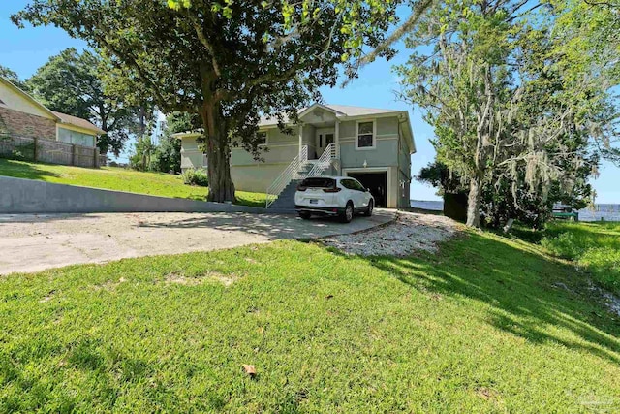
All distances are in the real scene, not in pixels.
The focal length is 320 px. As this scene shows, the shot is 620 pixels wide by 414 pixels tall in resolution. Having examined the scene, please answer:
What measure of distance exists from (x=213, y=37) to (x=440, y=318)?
11690 millimetres

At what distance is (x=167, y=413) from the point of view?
215 centimetres

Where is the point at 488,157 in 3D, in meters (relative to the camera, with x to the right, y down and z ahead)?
(7.75, -2.14, 13.80)

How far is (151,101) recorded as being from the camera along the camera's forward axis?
1434 centimetres

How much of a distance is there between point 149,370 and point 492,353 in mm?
3373

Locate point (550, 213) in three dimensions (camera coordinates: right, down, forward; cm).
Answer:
(1260, 35, 1666)

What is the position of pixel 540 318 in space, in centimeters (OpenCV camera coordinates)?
(345, 167, 477)

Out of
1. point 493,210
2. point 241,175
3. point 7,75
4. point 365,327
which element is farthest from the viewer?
point 7,75

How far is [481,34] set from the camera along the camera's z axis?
12.4 m

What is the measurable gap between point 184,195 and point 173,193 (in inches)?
20.9

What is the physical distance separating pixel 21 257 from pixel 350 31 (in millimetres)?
6254

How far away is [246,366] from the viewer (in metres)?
2.68

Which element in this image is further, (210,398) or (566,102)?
(566,102)

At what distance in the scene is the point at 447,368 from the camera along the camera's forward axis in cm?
305

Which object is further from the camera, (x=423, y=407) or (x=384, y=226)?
(x=384, y=226)

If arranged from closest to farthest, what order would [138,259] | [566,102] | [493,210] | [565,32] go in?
[138,259] → [565,32] → [566,102] → [493,210]

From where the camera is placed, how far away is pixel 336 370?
2816mm

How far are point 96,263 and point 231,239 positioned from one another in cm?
282

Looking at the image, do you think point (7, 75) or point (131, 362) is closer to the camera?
point (131, 362)

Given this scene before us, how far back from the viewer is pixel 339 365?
290 cm

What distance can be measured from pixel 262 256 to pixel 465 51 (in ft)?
42.8

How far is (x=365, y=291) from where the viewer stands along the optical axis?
15.3 ft

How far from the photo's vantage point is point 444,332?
375 centimetres
